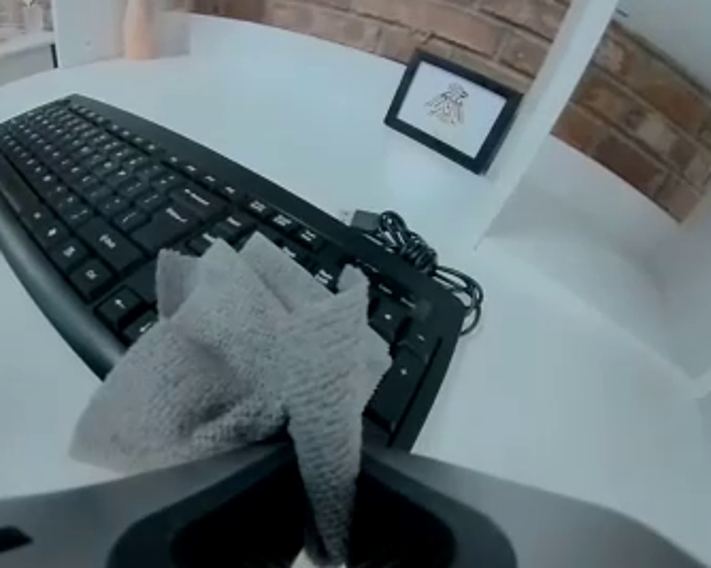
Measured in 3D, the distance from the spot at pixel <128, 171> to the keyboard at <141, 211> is 0.05 meters.
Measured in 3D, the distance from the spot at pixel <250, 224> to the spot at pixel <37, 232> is 0.13 meters.
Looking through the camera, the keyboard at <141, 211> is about 0.17 meters away.
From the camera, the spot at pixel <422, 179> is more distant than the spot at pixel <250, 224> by 0.15 meters.
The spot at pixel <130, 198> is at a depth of 0.17 meters.
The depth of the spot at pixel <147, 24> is 0.41 meters.
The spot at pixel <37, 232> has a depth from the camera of 0.14 meters.
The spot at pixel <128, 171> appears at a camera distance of 0.19 meters.
